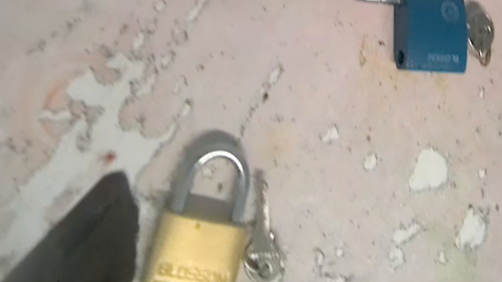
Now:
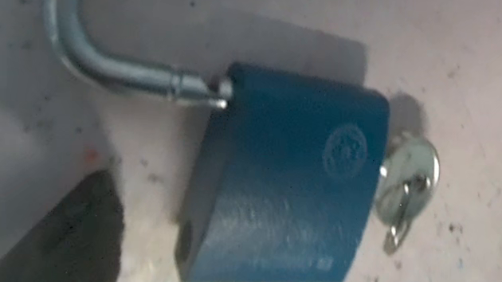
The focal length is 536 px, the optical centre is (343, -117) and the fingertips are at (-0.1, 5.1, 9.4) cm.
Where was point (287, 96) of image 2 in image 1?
out of view
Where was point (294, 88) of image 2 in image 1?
out of view
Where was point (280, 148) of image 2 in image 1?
[424, 12]
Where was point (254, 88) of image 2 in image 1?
out of view
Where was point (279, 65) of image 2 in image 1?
out of view
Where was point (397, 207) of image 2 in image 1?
[480, 40]
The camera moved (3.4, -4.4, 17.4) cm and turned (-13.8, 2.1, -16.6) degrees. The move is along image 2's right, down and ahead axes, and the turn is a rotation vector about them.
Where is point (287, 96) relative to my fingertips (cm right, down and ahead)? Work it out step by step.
Match in image 1: out of view, so can't triangulate
Depth ≈ 10.4 cm
Right of the camera ≈ -1.1 cm
Down from the camera ≈ 3.8 cm
Offset = (right, down, depth) - fingertips = (-1.1, 3.8, 10.4) - (-0.1, 5.1, 9.4) = (-1.0, -1.3, 1.0) cm
Between the fingers? maybe
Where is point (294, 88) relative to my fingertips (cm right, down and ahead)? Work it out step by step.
Match in image 1: out of view, so can't triangulate
Depth ≈ 10.5 cm
Right of the camera ≈ -0.9 cm
Down from the camera ≈ 3.7 cm
Offset = (right, down, depth) - fingertips = (-0.9, 3.7, 10.5) - (-0.1, 5.1, 9.4) = (-0.8, -1.4, 1.1) cm
Between the fingers? no
